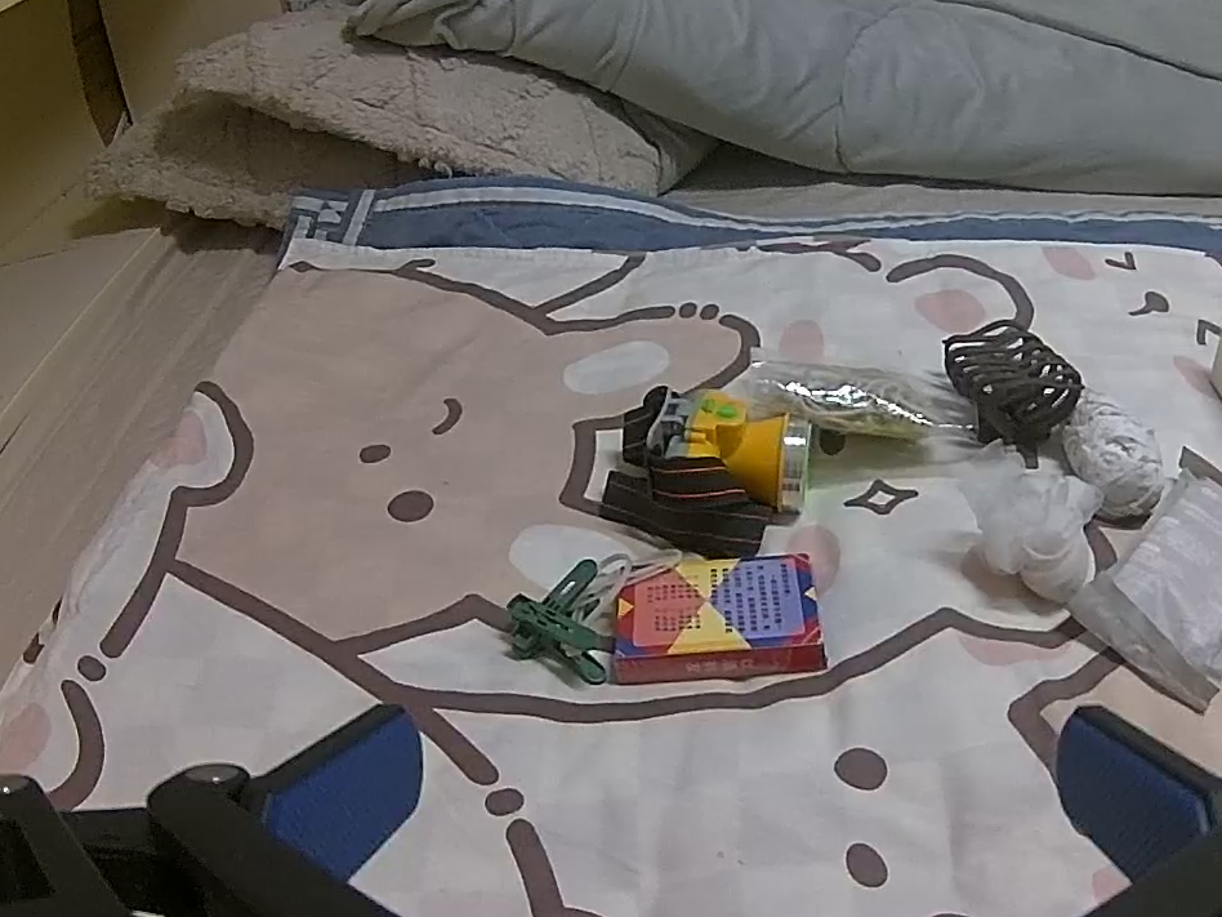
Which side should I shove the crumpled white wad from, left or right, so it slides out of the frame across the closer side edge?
Left.
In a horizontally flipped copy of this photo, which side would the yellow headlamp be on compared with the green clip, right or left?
Left.
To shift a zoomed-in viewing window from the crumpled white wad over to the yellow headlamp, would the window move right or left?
Left.
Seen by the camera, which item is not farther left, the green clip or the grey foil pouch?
The grey foil pouch.
